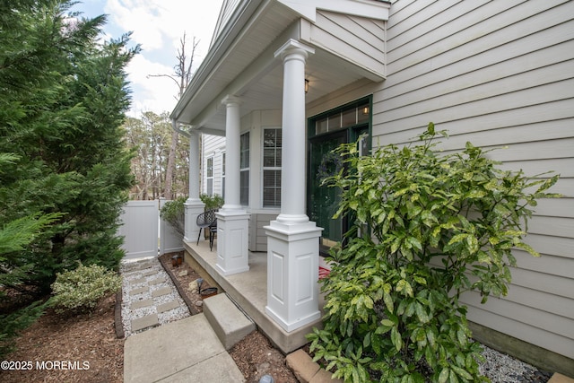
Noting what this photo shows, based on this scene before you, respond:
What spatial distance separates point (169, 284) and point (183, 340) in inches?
72.3

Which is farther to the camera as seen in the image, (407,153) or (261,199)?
(261,199)

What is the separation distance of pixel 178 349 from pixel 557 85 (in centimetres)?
400

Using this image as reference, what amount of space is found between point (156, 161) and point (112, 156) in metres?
12.6

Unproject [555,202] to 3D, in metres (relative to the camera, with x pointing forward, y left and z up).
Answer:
(1.81, -2.12, -0.09)

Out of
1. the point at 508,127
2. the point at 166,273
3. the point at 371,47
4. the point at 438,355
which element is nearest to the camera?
the point at 438,355

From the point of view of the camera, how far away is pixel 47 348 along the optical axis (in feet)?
7.39

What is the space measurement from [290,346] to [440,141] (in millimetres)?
2536

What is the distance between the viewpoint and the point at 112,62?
371 centimetres

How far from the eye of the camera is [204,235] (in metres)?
5.60

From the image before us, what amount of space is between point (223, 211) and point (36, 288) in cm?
263

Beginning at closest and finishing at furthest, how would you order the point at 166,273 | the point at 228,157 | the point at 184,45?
the point at 228,157 → the point at 166,273 → the point at 184,45

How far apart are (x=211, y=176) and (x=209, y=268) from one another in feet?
18.8

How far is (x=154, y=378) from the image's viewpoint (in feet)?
6.21

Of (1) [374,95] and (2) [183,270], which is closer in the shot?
(1) [374,95]

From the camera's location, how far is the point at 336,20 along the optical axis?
243cm

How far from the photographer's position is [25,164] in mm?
1967

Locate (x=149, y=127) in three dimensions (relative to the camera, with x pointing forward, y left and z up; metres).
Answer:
(14.54, 8.74, 4.04)

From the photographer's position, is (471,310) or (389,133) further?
(389,133)

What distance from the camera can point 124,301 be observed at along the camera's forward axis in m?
3.30

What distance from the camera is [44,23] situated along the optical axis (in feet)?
6.79

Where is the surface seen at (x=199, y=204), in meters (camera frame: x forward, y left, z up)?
(5.37, 2.05, -0.29)

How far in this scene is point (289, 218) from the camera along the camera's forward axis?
225 centimetres
